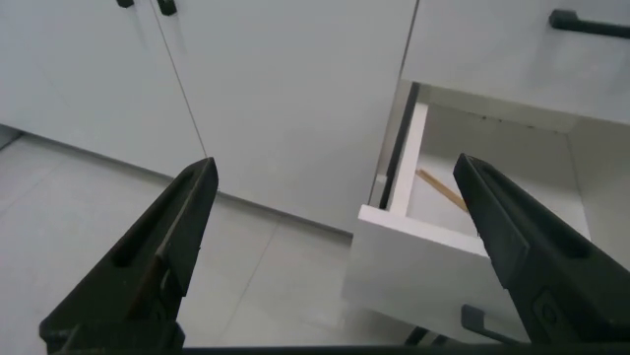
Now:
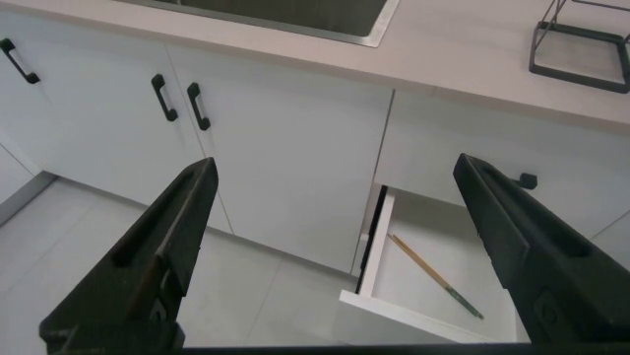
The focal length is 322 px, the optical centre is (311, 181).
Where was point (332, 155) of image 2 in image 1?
[341, 35]
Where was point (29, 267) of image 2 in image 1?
out of view
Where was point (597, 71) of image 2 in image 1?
out of view
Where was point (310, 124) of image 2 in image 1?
out of view
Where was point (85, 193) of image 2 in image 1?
[50, 153]
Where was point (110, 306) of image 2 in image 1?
on the gripper
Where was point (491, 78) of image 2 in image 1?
out of view
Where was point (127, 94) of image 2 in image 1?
out of view
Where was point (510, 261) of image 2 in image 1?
on the gripper
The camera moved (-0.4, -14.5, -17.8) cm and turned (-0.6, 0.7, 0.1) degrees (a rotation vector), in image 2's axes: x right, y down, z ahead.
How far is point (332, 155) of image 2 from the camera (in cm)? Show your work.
Same point in image 1: (341, 35)
Lens distortion: small
Without the rotation = (341, 35) rotated by (0.6, -0.7, -0.1) degrees = (337, 31)
Shift in y = 31 − 155 = -124 px
Pixels from centre = 31 − 181 = -150 px
Depth = (focal length × move down − pixels from centre × move ahead) / shift = (322 × (-14.5) − (-150) × (-17.8)) / (-124) = (-4669 − 2670) / (-124) = -7339 / (-124) = 59.2 cm
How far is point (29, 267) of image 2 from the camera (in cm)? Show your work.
Same point in image 1: out of view, so can't triangulate
Depth by eye ≈ 101.5 cm
